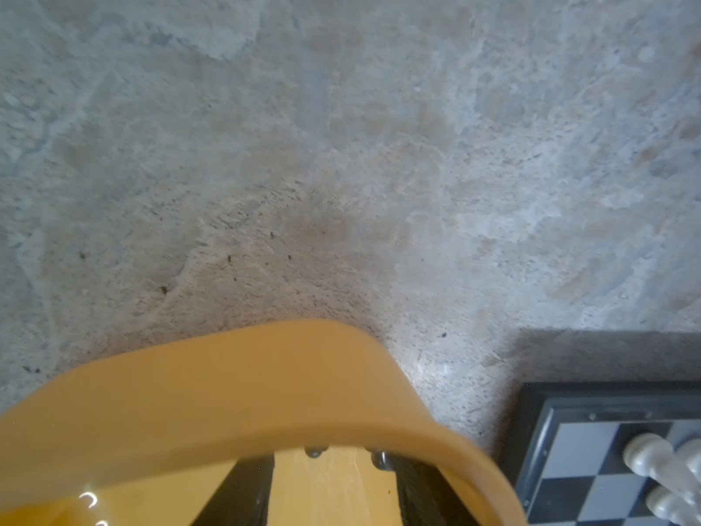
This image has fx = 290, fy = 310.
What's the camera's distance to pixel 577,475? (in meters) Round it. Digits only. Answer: 0.13
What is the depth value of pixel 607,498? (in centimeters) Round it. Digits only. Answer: 14
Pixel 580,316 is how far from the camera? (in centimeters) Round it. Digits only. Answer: 13
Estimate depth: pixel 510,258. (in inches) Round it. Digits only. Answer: 5
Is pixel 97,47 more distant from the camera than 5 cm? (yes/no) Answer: yes
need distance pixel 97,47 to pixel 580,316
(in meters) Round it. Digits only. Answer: 0.20
